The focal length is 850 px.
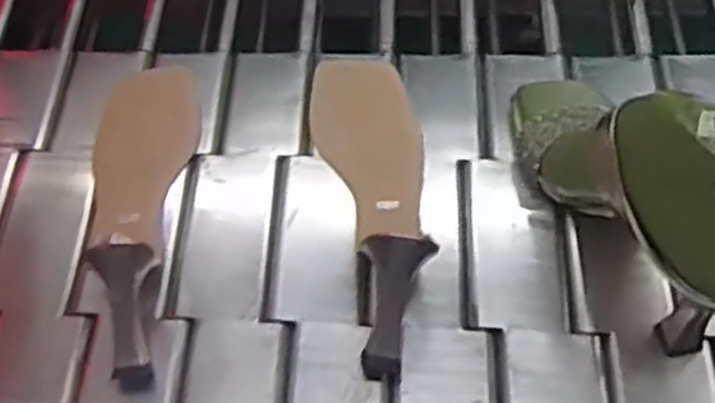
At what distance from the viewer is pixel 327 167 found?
23.82 inches

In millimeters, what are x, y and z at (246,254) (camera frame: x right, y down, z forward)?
(-74, 36, 569)

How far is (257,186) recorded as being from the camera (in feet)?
1.968

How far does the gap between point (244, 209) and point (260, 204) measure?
12 millimetres

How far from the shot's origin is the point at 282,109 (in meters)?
0.629

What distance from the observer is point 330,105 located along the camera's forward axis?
63.1cm

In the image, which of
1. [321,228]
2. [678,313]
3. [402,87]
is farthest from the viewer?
[402,87]

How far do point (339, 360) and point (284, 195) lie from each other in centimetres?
12.6

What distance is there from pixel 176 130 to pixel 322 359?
0.207m

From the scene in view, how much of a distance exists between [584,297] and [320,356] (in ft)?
0.564

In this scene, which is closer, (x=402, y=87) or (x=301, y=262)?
(x=301, y=262)

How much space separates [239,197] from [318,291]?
9.2 cm

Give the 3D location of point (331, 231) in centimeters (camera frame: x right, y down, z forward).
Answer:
(-1.8, 2.1, 57.9)

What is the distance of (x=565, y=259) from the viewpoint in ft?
1.872

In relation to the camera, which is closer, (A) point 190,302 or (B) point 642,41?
(A) point 190,302

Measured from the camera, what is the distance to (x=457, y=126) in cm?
61.8

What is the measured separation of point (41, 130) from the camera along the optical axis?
0.625 m

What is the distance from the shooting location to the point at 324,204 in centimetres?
58.9

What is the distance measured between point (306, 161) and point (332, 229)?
58mm

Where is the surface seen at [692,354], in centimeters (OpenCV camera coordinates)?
(20.0, 9.1, 53.1)

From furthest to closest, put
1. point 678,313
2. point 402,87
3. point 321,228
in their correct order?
point 402,87 → point 321,228 → point 678,313

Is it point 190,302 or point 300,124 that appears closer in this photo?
point 190,302

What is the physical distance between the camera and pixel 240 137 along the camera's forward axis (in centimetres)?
62.2
